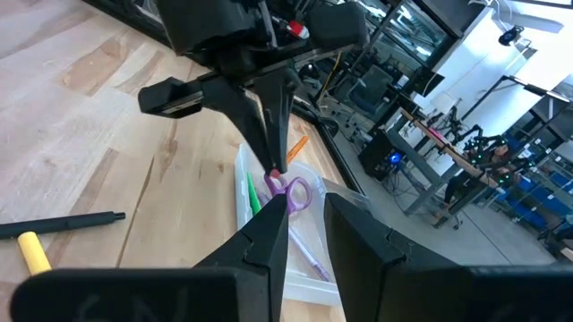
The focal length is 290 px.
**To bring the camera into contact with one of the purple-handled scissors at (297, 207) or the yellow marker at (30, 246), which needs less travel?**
the yellow marker

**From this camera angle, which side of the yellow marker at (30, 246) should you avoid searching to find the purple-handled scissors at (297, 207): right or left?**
left

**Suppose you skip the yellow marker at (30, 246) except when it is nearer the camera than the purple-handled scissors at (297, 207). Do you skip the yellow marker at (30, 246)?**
no

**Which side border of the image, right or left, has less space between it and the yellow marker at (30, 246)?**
left

